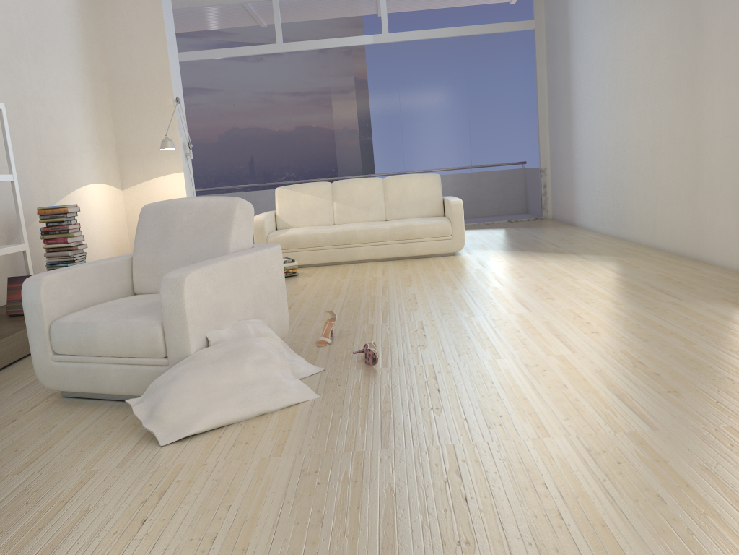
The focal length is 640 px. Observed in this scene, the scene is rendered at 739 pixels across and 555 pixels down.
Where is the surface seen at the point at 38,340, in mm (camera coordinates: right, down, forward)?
(-1513, 289, 2926)

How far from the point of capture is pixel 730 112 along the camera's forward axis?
176 inches

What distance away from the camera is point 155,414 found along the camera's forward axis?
2.38m

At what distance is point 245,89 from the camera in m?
14.4

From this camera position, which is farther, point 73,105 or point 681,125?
point 73,105

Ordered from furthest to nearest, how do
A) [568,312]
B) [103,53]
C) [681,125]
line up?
[103,53]
[681,125]
[568,312]

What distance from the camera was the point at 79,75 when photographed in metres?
6.30

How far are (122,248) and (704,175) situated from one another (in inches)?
224

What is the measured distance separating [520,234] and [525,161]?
198 centimetres

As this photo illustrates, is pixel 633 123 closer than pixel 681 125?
No

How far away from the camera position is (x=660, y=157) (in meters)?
5.67

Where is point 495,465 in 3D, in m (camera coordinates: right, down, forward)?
(0.38, 0.57, 1.95)

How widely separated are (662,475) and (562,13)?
773 cm

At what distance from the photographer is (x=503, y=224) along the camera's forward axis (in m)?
9.45

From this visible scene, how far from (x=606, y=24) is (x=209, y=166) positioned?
938 cm

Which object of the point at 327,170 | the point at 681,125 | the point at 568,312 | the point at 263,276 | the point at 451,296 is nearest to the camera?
the point at 263,276

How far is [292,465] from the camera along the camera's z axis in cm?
207

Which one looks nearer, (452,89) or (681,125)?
(681,125)

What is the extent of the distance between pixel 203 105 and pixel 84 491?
12.8m

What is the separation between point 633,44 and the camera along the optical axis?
6053mm

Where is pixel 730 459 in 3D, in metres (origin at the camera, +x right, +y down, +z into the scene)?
(1.05, 0.53, 1.86)

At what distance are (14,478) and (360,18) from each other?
53.7ft

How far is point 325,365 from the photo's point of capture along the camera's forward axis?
3131mm
